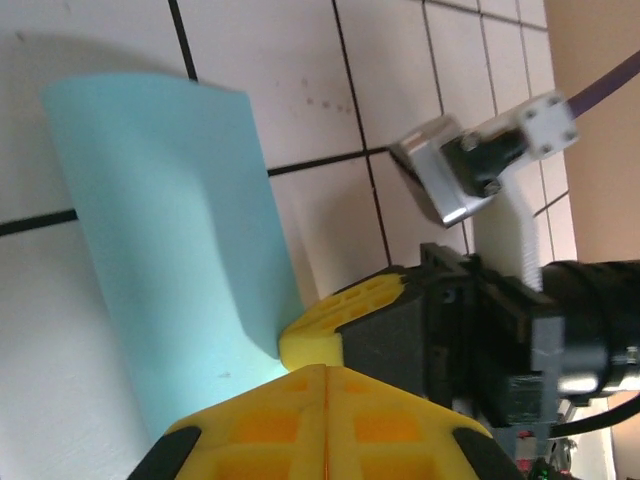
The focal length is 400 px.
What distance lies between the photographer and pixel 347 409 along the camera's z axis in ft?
0.231

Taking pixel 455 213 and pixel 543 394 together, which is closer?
pixel 543 394

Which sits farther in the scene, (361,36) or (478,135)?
(361,36)

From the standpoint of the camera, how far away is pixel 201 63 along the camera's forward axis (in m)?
0.164

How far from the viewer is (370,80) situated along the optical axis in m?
0.240

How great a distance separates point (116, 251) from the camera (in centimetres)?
13.9

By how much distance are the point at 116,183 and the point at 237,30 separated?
90 millimetres

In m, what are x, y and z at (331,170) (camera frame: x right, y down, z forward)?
(0.007, -0.039, 0.214)

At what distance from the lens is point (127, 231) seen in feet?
0.464

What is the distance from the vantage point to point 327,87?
21.4 cm

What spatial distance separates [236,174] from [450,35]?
239 millimetres

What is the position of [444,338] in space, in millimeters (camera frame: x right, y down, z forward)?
(51, 39, 160)

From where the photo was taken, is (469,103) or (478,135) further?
(469,103)

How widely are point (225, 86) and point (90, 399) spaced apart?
132 mm

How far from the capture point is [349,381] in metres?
0.081

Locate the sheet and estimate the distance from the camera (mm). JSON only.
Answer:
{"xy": [170, 240], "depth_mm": 152}

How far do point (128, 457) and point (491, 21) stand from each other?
42.9cm

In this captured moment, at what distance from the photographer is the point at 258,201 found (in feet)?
0.590
